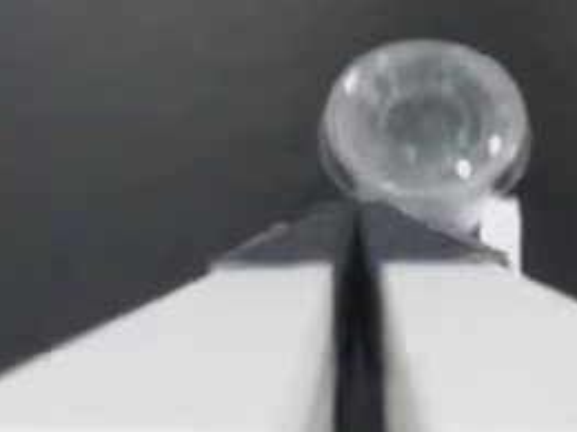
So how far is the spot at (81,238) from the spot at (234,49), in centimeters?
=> 6.4 cm
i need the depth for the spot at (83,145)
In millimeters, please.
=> 336 mm
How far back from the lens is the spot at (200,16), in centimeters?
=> 35.8 cm
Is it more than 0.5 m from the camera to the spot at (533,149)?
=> nope
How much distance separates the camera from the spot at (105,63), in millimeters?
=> 350 mm
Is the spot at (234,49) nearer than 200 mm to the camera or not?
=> nope
